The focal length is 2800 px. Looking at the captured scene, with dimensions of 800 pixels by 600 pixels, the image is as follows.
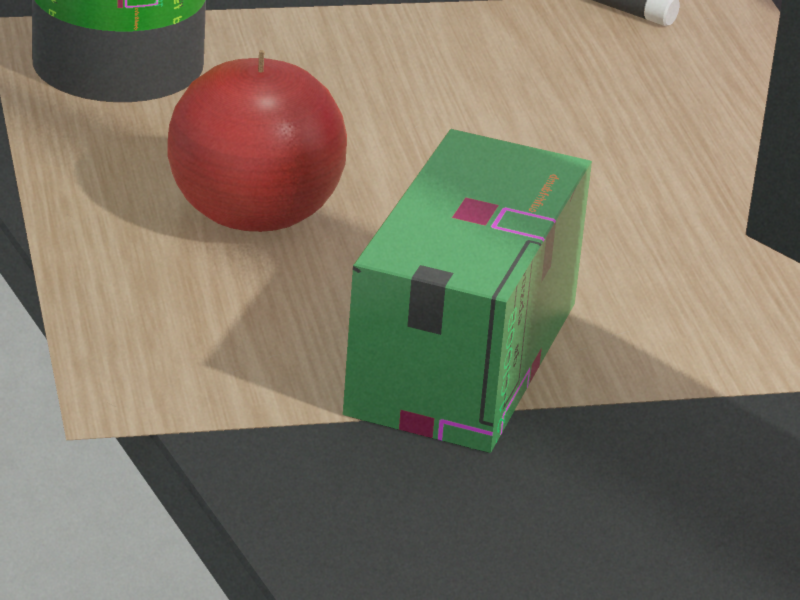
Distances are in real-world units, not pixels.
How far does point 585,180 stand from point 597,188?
0.137m

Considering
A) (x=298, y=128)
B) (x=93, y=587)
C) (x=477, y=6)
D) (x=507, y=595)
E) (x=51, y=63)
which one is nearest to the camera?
(x=507, y=595)

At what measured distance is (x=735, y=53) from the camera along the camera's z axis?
1.496 meters

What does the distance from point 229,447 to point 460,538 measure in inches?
4.30

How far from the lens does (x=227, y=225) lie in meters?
1.291

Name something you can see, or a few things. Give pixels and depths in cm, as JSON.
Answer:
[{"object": "box", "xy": [465, 289], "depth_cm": 113.4}]

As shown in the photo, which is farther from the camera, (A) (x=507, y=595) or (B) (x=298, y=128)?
(B) (x=298, y=128)

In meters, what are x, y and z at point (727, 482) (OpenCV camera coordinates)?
(0.136, 0.076, 1.165)

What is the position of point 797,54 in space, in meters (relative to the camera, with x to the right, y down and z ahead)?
(0.160, -0.099, 1.126)

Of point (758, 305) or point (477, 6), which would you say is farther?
point (477, 6)

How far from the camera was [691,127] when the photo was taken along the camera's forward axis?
56.02 inches

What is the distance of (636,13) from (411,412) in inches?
16.51

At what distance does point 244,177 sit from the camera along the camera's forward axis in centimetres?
126.2

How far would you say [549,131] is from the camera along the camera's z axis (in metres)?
1.409

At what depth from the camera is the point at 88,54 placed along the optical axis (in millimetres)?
1391

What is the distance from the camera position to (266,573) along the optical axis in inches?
43.04

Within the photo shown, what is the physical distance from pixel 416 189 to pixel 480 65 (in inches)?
10.94

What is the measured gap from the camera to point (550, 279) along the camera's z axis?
1.205 meters
